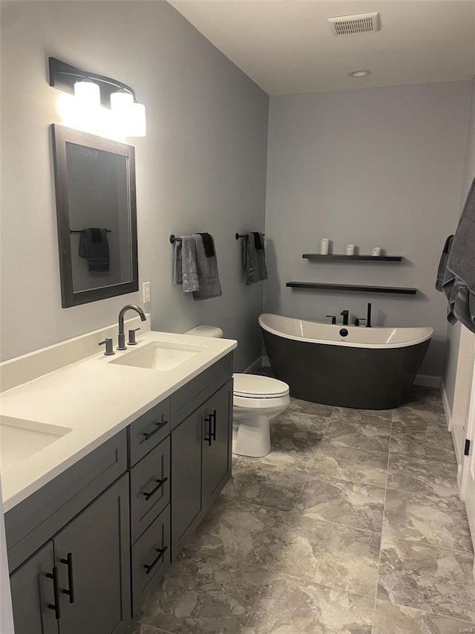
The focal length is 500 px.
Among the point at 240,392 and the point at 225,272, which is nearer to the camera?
the point at 240,392

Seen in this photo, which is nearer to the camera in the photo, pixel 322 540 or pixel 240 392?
pixel 322 540

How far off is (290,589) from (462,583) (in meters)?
0.74

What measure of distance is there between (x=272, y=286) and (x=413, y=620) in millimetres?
3436

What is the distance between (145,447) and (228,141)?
107 inches

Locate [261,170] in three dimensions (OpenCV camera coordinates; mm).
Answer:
(226, -1370, 4648)

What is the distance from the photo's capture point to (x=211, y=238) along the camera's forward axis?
3246 mm

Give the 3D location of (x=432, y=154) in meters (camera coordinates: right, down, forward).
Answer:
(1.69, -1.41, 4.31)

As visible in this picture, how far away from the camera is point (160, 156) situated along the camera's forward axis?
2.83 metres

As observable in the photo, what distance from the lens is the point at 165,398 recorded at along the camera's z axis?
1.92 metres

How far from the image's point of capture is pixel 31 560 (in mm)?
1255

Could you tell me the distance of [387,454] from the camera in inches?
129

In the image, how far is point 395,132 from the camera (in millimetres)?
4383

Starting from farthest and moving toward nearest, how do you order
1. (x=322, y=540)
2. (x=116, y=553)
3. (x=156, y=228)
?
(x=156, y=228), (x=322, y=540), (x=116, y=553)

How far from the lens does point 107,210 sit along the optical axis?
2.39 metres

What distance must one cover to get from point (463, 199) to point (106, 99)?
308 cm

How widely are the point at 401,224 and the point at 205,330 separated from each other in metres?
2.25

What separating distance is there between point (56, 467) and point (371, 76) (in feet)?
12.9

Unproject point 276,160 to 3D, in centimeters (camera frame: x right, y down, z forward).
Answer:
(38, -150, 478)

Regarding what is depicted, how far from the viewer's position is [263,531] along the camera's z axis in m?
2.45

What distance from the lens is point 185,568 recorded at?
7.13 feet

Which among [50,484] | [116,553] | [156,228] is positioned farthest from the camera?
[156,228]

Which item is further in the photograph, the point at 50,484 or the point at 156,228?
the point at 156,228
